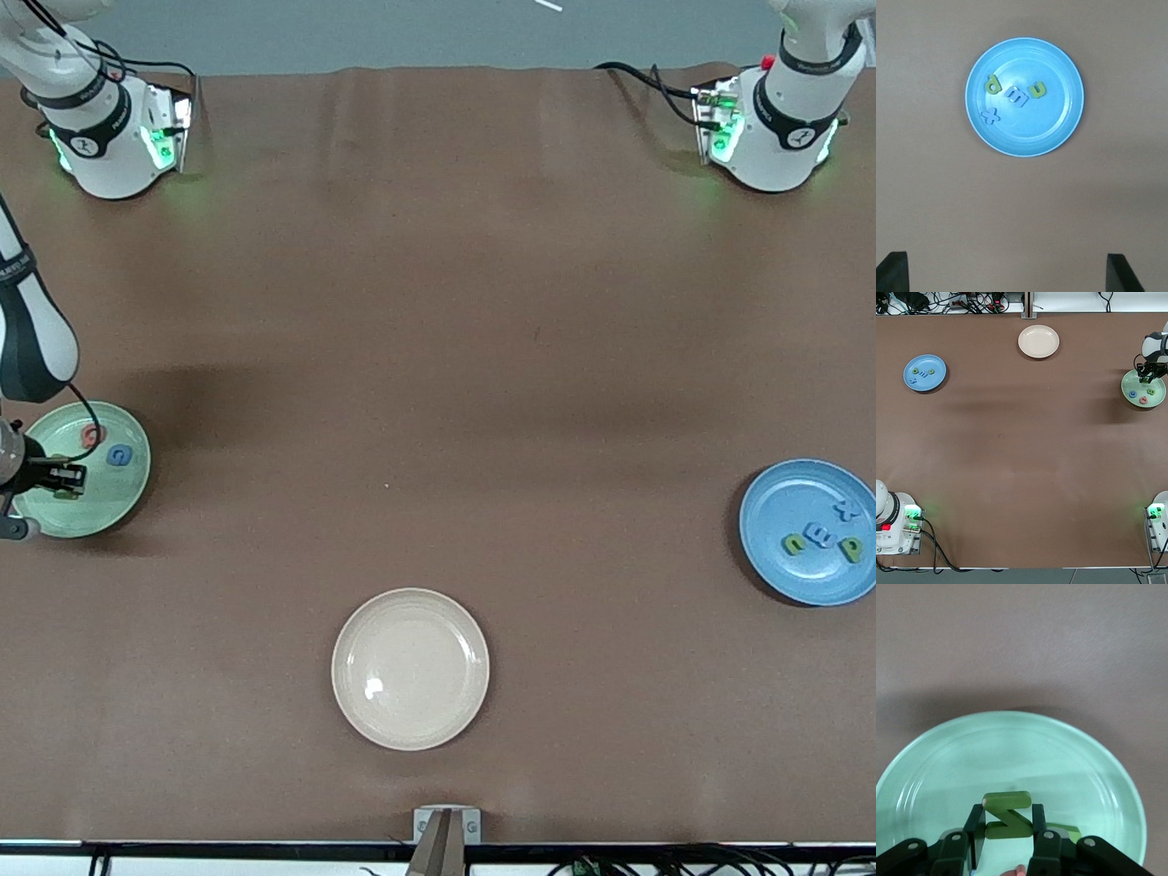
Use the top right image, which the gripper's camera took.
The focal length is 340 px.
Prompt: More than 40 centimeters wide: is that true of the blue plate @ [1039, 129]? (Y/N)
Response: N

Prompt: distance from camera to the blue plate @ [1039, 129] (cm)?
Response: 59.1 centimeters

